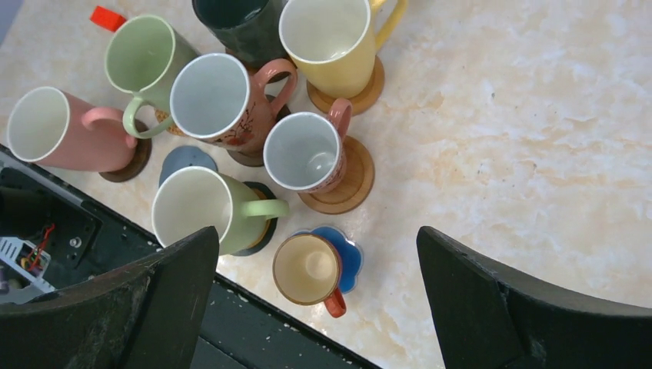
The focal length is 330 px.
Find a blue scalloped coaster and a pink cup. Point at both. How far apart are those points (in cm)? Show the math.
Blue scalloped coaster: pixel (349, 251), depth ≈ 35.4 cm
Pink cup: pixel (66, 134), depth ≈ 33.2 cm
Offset in the image plane ≈ 31.2 cm
Depth offset = 35.4 − 33.2 = 2.2 cm
Distance = √(offset in the image plane² + depth offset²) = √(31.2² + 2.2²) = 31.3 cm
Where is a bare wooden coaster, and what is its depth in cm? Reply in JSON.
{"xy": [123, 174], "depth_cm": 43.3}
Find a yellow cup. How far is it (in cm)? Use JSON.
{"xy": [331, 42], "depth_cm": 34.3}
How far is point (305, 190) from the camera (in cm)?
28.1
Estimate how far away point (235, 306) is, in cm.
37.5
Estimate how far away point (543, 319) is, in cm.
6.5
